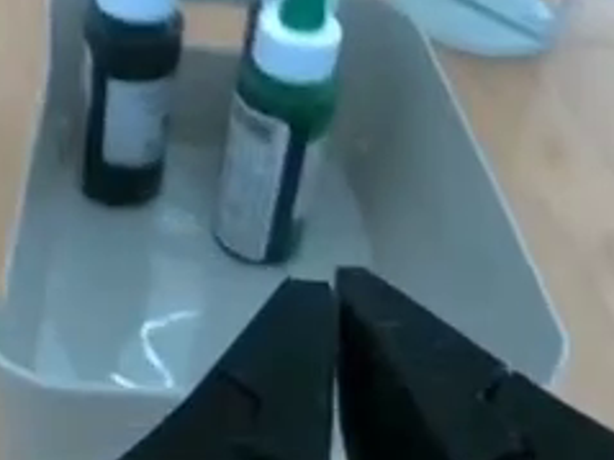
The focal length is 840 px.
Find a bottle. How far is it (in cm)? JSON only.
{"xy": [134, 21], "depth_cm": 27.7}
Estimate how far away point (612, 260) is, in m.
0.353
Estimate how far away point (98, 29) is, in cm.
28.0
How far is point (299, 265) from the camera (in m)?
0.316
